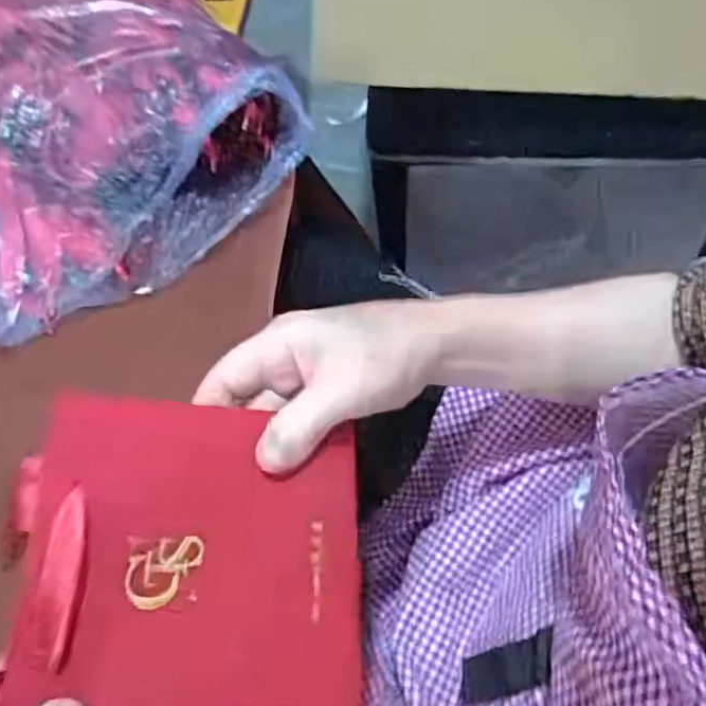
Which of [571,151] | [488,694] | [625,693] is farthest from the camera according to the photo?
[571,151]

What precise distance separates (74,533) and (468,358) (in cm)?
20.3

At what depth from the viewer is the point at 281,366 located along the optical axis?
318 millimetres

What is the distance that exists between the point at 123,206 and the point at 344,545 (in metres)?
0.276

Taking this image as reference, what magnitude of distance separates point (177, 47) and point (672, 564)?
1.513 feet

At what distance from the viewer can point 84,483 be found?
283mm

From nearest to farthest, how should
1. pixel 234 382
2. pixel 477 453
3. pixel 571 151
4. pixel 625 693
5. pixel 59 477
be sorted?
pixel 625 693
pixel 59 477
pixel 234 382
pixel 477 453
pixel 571 151

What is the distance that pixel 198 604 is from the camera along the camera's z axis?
299 mm

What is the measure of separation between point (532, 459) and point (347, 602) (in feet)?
0.597

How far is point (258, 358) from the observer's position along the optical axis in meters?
0.319

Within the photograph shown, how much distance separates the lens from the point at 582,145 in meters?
0.627

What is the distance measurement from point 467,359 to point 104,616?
205mm

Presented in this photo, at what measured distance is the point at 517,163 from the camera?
654 millimetres

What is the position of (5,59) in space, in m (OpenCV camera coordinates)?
(-0.254, -0.217, 0.462)

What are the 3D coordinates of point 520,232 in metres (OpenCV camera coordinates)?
(0.279, -0.202, 1.018)

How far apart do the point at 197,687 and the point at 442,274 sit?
85.7cm

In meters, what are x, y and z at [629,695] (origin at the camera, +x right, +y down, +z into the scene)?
(0.104, 0.125, 0.246)

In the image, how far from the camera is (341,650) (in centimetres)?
32.0

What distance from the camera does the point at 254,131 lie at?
514 mm

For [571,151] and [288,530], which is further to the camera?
[571,151]

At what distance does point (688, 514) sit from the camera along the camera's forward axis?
0.261m

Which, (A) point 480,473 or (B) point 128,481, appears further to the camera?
(A) point 480,473
